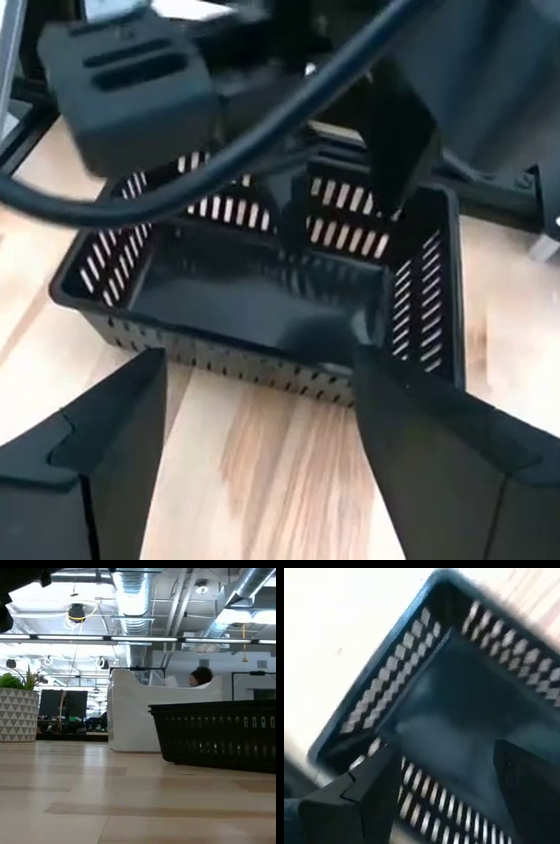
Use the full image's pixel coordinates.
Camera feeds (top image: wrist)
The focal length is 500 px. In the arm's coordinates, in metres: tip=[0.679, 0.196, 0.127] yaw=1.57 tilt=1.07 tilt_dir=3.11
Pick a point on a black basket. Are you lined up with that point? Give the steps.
Black basket: pixel (269, 288)
Spot straight below the gripper: (222, 523)
Offset right in the image ≈ 0.027 m
Offset up in the image ≈ 0.117 m
Image right, in the arm's axes = (cos(yaw), sin(yaw)) = (cos(1.57), sin(1.57)) = (0.001, 1.000)
Image up, in the arm's axes = (-sin(yaw), cos(yaw)) = (-1.000, 0.001)
Move = offset right · image right + offset up · image up = 0.027 · (0.001, 1.000) + 0.117 · (-1.000, 0.001) = (-0.117, 0.027) m
Goal = tip + move = (0.679, 0.196) + (-0.117, 0.027) = (0.562, 0.223) m
Distance to move = √((-0.117)² + 0.027²) = 0.120 m
Lined up (within 0.02 m)? 0.120 ≥ 0.02, so no
